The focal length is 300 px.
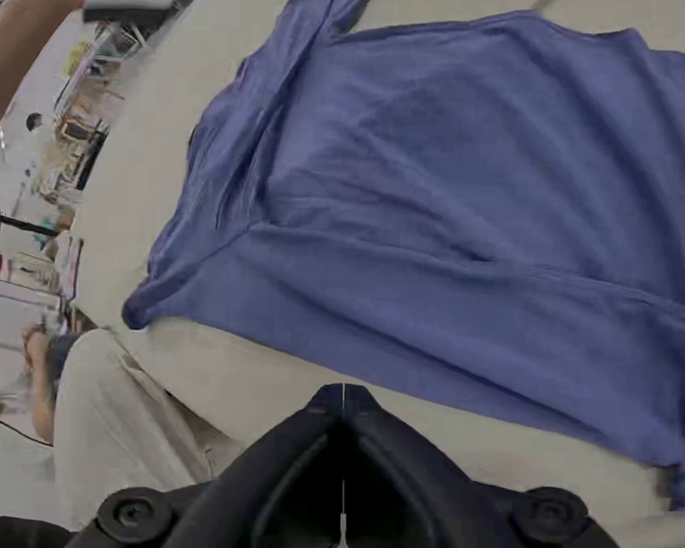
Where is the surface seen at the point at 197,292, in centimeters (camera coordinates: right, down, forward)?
(-14.7, 2.0, 28.4)

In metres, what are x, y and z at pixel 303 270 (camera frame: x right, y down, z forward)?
(-0.029, -0.002, 0.224)

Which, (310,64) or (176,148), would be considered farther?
(176,148)

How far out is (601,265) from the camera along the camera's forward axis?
139mm

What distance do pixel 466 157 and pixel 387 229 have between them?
0.077 m

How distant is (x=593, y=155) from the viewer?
14.7cm

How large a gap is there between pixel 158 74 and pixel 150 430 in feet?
2.981

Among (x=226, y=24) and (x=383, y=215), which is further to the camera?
(x=226, y=24)

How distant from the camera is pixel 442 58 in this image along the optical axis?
0.677 ft

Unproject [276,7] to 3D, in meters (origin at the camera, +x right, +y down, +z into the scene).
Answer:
(-0.117, -0.468, 0.388)

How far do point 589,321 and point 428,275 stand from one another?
106 mm

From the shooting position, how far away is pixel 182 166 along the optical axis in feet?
1.233

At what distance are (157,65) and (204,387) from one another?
1.051 metres

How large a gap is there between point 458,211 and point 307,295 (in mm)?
122

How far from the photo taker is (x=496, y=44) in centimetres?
18.5

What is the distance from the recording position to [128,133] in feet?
2.030

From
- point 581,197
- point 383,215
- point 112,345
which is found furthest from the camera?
point 112,345

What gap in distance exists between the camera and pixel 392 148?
8.57 inches

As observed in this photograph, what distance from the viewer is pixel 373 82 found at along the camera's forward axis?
0.237m

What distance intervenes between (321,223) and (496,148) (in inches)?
5.59

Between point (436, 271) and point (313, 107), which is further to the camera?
point (313, 107)

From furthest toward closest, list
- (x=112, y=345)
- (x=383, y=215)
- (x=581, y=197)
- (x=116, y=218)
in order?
(x=116, y=218), (x=112, y=345), (x=383, y=215), (x=581, y=197)

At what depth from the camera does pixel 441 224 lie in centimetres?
19.0
